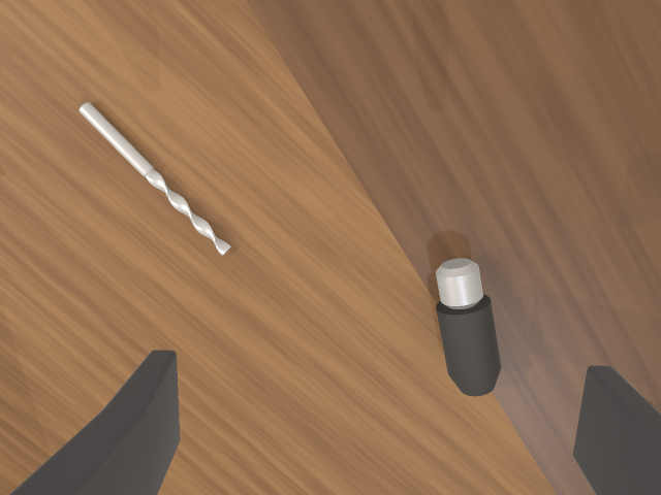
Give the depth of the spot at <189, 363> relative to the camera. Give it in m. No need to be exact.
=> The distance from the camera to the spot at <189, 363> is 0.23 m.
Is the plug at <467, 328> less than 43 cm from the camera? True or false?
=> true
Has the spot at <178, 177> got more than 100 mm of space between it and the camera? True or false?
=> true
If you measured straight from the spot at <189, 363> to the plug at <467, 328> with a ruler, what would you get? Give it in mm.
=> The vector from the spot at <189, 363> to the plug at <467, 328> has a length of 100 mm.
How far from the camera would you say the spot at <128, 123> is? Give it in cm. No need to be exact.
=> Looking through the camera, the spot at <128, 123> is about 21 cm away.
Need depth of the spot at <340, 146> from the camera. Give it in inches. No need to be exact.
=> The distance from the camera to the spot at <340, 146> is 8 in.
